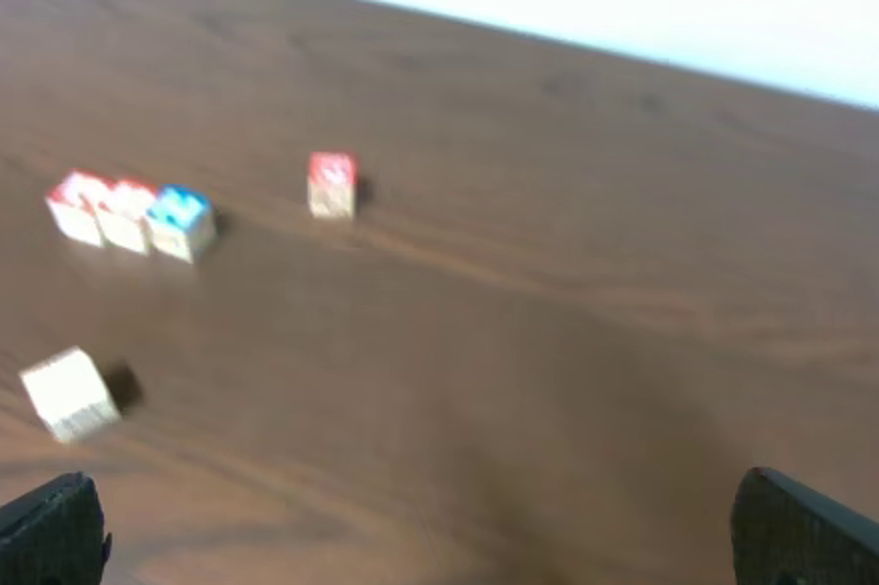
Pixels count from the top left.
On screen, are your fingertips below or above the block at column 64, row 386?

Below.

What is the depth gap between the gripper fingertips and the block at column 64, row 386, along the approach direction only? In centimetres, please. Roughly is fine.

20 cm.

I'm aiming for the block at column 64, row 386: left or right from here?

Left.

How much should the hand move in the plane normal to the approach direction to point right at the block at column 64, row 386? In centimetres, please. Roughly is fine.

Left 17 cm, then down 11 cm.

